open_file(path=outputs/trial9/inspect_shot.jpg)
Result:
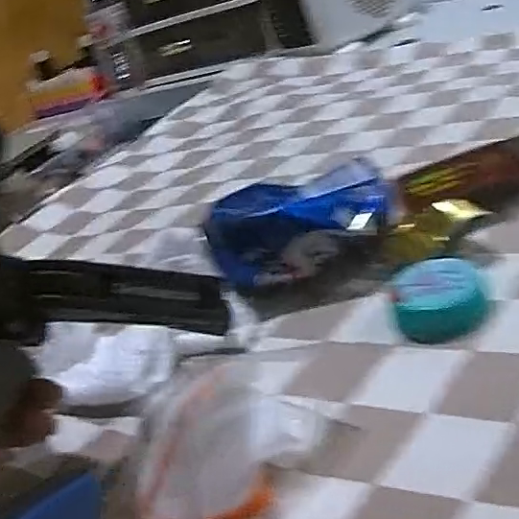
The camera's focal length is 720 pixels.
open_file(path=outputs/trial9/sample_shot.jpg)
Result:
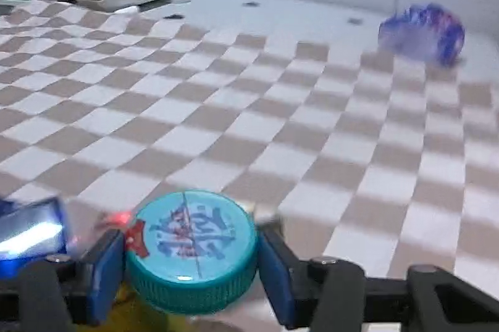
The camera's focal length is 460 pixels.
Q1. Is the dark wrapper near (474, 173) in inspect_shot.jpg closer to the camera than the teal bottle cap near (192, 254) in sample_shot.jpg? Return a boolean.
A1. false

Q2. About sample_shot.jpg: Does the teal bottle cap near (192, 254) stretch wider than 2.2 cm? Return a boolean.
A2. true

